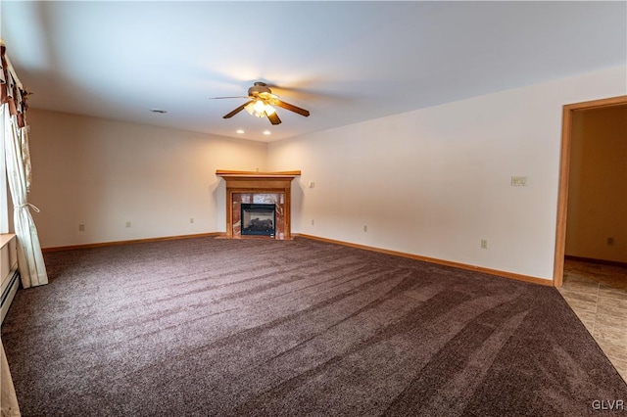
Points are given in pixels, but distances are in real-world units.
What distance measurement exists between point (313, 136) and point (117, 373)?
207 inches

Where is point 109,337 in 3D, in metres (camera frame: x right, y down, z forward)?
(-1.52, 0.96, 2.01)

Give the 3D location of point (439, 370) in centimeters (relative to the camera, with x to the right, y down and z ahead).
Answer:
(78, 101, 168)

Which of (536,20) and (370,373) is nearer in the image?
(370,373)

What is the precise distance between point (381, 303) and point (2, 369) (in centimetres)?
250

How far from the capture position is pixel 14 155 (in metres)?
2.78

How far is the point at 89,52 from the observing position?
2488 mm

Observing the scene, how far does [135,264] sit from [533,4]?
5.00 meters

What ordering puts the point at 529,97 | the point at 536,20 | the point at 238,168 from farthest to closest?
the point at 238,168 → the point at 529,97 → the point at 536,20

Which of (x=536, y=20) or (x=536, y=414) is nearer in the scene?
(x=536, y=414)

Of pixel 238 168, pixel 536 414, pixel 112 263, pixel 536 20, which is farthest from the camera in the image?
pixel 238 168

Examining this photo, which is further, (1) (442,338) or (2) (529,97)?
(2) (529,97)

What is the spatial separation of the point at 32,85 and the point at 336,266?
4.48 meters

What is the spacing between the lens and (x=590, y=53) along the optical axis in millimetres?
2482

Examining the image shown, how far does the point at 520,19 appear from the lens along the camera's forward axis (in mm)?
1992

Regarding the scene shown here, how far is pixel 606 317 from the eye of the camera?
95.3 inches

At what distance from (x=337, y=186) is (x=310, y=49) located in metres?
3.35

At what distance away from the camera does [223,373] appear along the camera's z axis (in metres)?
1.63

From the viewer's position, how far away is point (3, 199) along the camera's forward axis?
9.93 ft

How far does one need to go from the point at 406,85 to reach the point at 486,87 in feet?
3.36

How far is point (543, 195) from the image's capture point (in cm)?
321

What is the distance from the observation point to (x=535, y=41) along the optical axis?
2.29 m

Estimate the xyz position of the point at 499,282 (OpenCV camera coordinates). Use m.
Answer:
(2.25, 0.90, 3.26)
